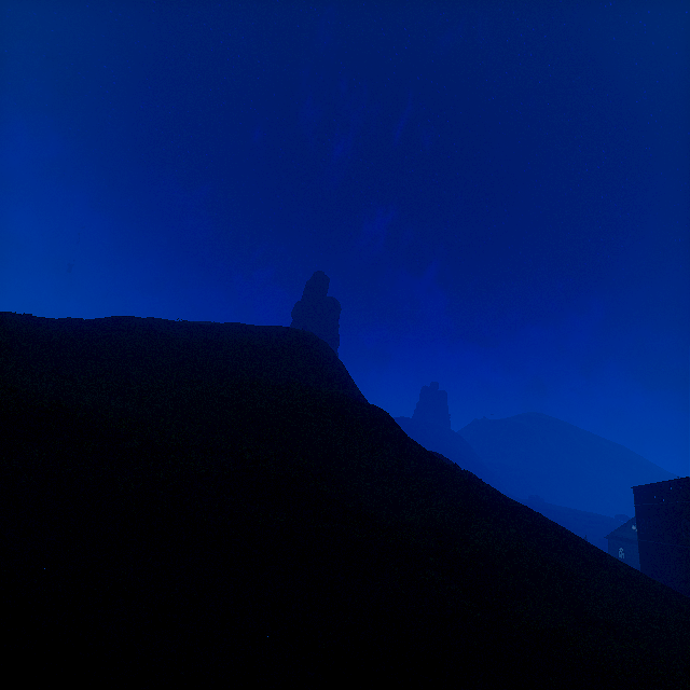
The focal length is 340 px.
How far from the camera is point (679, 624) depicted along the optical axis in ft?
56.4

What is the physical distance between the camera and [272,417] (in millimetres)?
21859

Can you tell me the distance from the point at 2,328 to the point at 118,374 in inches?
313

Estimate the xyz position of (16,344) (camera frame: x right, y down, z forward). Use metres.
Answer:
(-21.43, -0.04, 22.52)

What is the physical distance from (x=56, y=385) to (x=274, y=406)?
12511 mm

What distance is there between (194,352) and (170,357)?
3245 millimetres

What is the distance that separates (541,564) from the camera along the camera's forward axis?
19.7 metres

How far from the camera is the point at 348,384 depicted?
4244 cm

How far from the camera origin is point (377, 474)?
24.5 metres

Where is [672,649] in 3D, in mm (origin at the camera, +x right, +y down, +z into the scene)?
(13738, 12787, 14484)

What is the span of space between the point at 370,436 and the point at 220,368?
1392cm

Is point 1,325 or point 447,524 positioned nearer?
point 447,524

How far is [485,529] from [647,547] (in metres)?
33.9

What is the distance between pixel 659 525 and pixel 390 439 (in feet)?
114

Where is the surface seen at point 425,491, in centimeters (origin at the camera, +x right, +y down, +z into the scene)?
(572, 1041, 2458)

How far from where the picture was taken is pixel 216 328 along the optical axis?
1699 inches

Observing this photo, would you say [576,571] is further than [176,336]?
No

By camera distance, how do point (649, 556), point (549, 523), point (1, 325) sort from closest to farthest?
point (1, 325), point (549, 523), point (649, 556)

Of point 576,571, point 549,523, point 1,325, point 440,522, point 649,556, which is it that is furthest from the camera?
point 649,556

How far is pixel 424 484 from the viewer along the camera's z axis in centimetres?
2530

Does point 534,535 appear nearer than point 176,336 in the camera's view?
Yes

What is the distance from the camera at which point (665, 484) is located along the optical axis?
123 feet

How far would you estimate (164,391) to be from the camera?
915 inches
